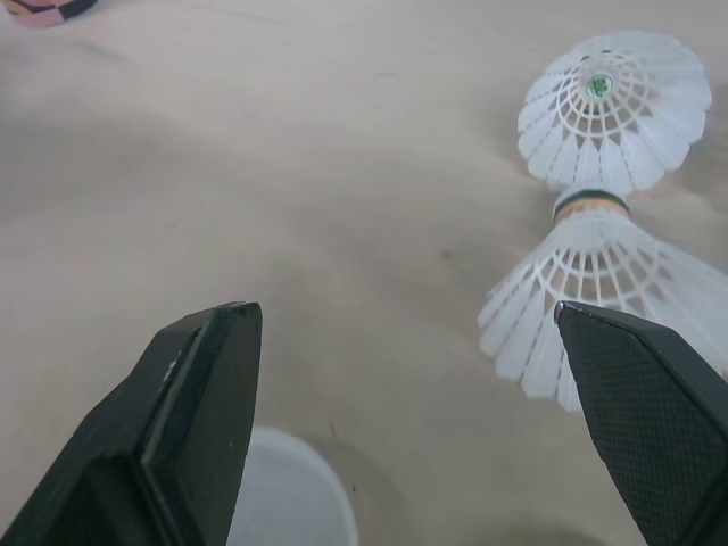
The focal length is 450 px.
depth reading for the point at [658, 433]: 0.07 meters
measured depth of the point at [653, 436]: 0.07 meters
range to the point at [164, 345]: 0.07 meters
